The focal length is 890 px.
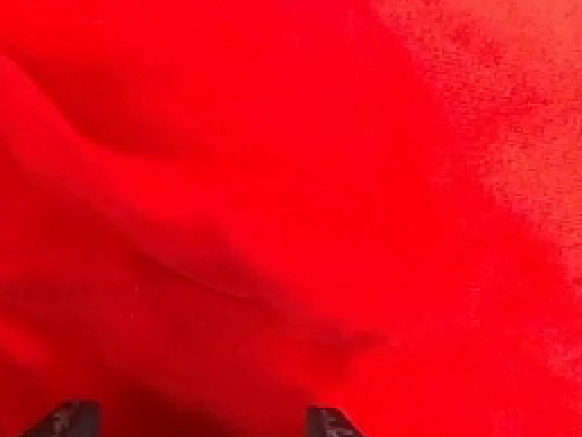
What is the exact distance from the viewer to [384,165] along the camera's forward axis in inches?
4.90

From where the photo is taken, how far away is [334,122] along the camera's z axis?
12.2 cm

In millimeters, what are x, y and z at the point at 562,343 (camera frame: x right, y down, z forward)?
(44, 21, 145)

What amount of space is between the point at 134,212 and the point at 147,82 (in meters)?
0.017

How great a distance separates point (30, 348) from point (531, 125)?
8.5 centimetres

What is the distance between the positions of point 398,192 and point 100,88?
0.043 metres

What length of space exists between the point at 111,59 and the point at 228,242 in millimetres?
28

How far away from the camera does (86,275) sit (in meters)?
0.126

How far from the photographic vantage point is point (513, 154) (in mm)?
127

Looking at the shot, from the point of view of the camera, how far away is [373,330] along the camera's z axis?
0.445 feet

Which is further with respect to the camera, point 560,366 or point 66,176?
point 560,366

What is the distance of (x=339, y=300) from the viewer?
0.426 feet

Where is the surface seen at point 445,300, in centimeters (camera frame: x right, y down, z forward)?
(2.3, 1.3, 13.6)

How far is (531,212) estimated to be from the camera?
132 millimetres

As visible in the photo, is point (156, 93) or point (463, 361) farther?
point (463, 361)

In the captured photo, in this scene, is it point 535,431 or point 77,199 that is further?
point 535,431

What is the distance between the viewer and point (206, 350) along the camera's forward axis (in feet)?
0.472

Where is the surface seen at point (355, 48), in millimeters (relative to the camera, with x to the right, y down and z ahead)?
(8, -22, 120)

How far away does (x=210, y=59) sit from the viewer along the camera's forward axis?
11.8 cm

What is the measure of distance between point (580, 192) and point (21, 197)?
7.9 cm
